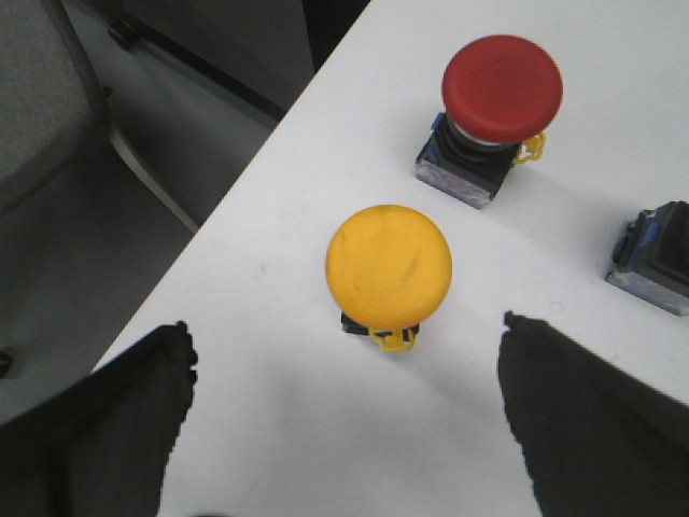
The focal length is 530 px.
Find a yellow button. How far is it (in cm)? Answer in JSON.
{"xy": [389, 263], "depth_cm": 15.7}
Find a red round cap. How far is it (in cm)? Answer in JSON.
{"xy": [501, 81], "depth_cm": 17.2}
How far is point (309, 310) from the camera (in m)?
0.229
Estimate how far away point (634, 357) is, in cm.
22.1
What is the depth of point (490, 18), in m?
0.265
